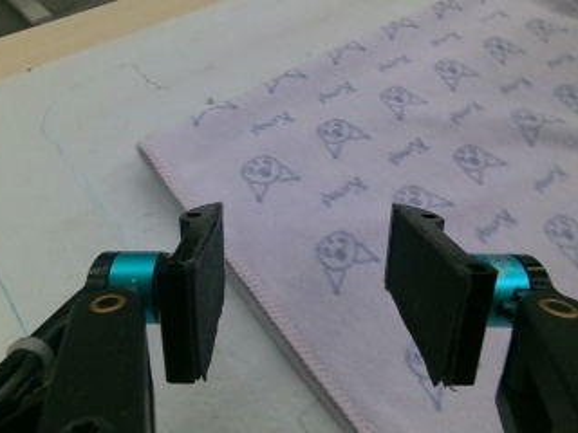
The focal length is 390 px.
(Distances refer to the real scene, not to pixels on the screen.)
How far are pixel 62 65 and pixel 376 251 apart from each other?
234mm

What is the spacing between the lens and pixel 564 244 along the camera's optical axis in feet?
0.694

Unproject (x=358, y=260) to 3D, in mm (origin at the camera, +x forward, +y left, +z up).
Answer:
(194, -34, -22)

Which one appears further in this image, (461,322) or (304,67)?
(304,67)

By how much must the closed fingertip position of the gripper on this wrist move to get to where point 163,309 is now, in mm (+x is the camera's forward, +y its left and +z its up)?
(-39, 28, -10)

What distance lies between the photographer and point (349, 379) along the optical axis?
164 millimetres

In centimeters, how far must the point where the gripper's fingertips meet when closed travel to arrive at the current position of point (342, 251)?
8.6

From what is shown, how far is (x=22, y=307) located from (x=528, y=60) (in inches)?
14.16

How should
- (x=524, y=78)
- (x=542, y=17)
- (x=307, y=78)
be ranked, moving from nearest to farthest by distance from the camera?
(x=307, y=78), (x=524, y=78), (x=542, y=17)

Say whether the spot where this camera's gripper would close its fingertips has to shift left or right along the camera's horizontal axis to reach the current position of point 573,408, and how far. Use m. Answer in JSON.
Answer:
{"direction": "right", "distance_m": 0.033}

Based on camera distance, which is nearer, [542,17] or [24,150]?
[24,150]

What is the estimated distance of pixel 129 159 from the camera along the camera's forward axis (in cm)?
21.5

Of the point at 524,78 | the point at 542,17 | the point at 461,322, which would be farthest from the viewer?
the point at 542,17

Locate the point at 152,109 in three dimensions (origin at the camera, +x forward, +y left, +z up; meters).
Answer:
(0.238, 0.084, 0.066)

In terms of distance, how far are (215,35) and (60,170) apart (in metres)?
0.150

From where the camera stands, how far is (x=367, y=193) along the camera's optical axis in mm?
217

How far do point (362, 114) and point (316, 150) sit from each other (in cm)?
4.4

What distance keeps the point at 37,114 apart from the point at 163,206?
10.6 cm

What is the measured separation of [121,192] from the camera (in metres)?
0.203

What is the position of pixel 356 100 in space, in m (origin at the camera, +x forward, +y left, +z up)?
(0.257, -0.044, 0.076)

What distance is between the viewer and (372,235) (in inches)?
7.99

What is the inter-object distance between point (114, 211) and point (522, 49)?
1.034 ft

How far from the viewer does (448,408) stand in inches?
6.38

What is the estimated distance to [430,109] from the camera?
257 mm

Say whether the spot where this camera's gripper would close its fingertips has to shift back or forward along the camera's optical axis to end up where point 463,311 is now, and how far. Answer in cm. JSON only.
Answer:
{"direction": "back", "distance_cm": 3.9}

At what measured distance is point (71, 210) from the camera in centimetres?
19.4

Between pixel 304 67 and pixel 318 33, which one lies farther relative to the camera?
pixel 318 33
